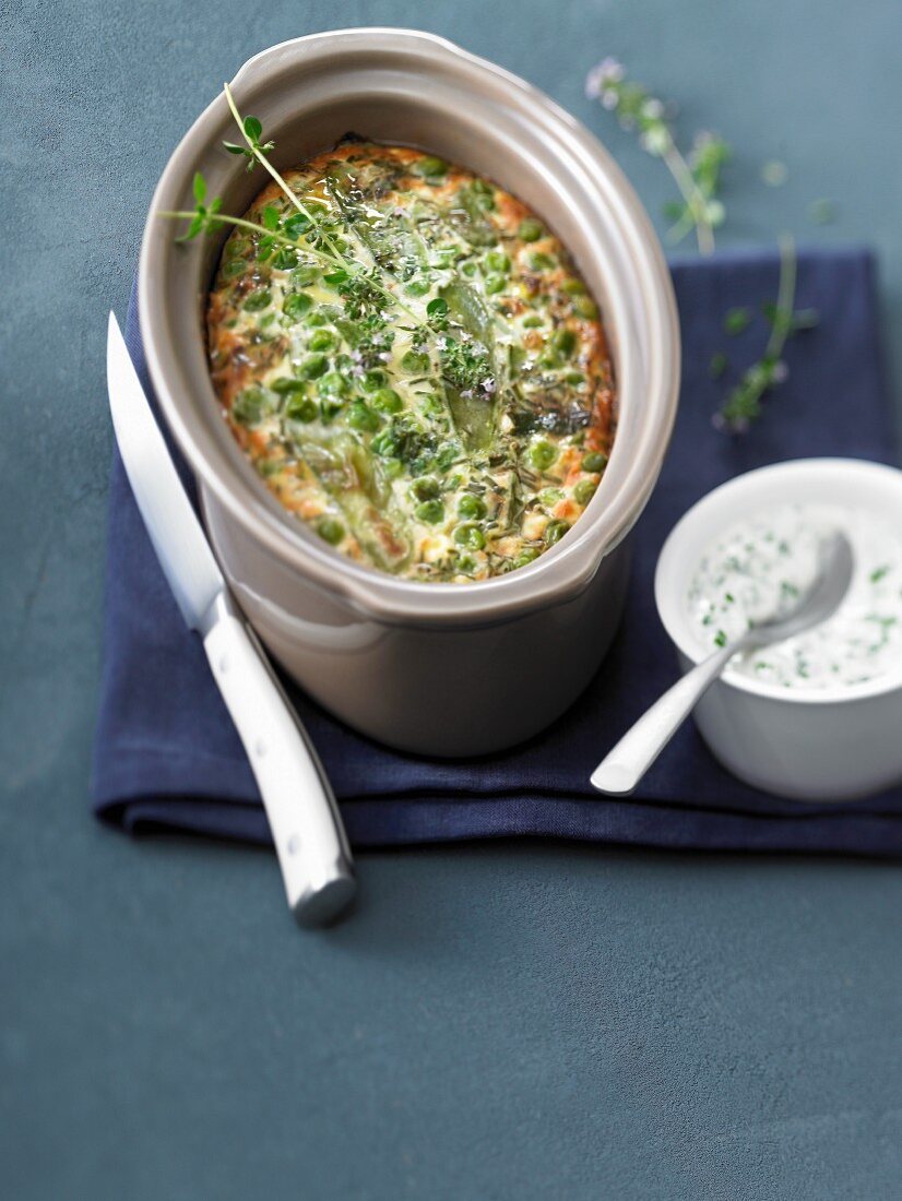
true width of the beige ceramic pot located at x=284, y=563 (cm): 15
the oval terrine dish located at x=410, y=377 tip-to-tip length (cm): 22
approx. length of the thyme sprig located at x=772, y=352 (cm): 7
the metal spoon located at x=712, y=667 depth from viewpoint (cm): 65
the beige ceramic pot located at x=284, y=563 end-to-end length (cm): 22
width (the oval terrine dish located at x=410, y=377) (cm): 15
grip width for the thyme sprig located at x=772, y=352 (cm): 2
